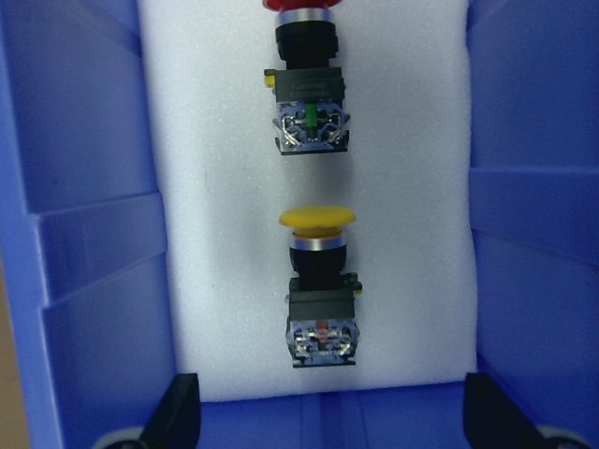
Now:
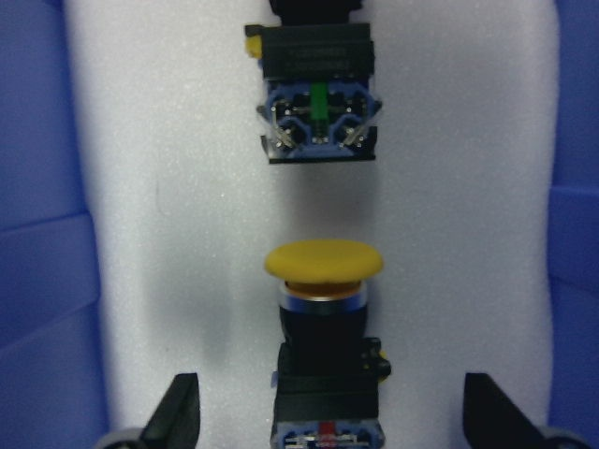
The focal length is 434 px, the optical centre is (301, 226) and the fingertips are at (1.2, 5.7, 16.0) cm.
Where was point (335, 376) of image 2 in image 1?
[326, 290]
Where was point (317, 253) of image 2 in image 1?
[313, 214]
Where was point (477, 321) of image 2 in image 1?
[424, 262]
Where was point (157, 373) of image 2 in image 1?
[206, 302]
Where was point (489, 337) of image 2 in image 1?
[432, 272]
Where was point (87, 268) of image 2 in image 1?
[159, 229]
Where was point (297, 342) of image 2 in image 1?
[301, 269]
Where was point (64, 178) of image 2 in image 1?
[144, 168]
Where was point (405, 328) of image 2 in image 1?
[375, 268]
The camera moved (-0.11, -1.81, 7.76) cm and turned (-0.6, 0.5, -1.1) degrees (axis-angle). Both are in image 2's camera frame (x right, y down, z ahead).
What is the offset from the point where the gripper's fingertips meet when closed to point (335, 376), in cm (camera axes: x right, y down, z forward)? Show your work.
In image 1: (326, 290)
Lens distortion: small
Without the rotation = (326, 290) rotated by (0.6, -0.5, 1.1) degrees = (321, 286)
Shift in y = 286 − 376 = -90 px
Pixels from centre = 286 − 226 = 60 px
Depth = (focal length × move down − pixels from centre × move ahead) ÷ shift = (434 × (-1.81) − 60 × 7.76) ÷ (-90) = (-785.54 − 465.6) ÷ (-90) = -1251.14 ÷ (-90) = 13.9 cm
Right of the camera = (x − centre x) × depth ÷ focal length = (335 − 301) × 13.9 ÷ 434 = 1.1 cm
Down from the camera = (y − centre y) × depth ÷ focal length = (376 − 226) × 13.9 ÷ 434 = 4.8 cm
Offset = (right, down, depth) − fingertips = (1.1, 4.8, 13.9) − (1.2, 5.7, 16.0) = (-0.1, -0.9, -2.1) cm
Would the fingertips close on that exact spot? maybe
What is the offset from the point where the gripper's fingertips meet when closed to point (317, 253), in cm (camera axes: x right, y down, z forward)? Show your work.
In image 1: (313, 214)
Lens distortion: small
Without the rotation = (313, 214) rotated by (0.6, -0.5, 1.1) degrees = (309, 210)
Shift in y = 210 − 253 = -43 px
Pixels from centre = 210 − 226 = -16 px
Depth = (focal length × move down − pixels from centre × move ahead) ÷ shift = (434 × (-1.81) − (-16) × 7.76) ÷ (-43) = (-785.54 − (-124.16)) ÷ (-43) = -661.38 ÷ (-43) = 15.4 cm
Right of the camera = (x − centre x) × depth ÷ focal length = (317 − 301) × 15.4 ÷ 434 = 0.6 cm
Down from the camera = (y − centre y) × depth ÷ focal length = (253 − 226) × 15.4 ÷ 434 = 1.0 cm
Offset = (right, down, depth) − fingertips = (0.6, 1.0, 15.4) − (1.2, 5.7, 16.0) = (-0.6, -4.7, -0.6) cm
Would the fingertips close on that exact spot? no
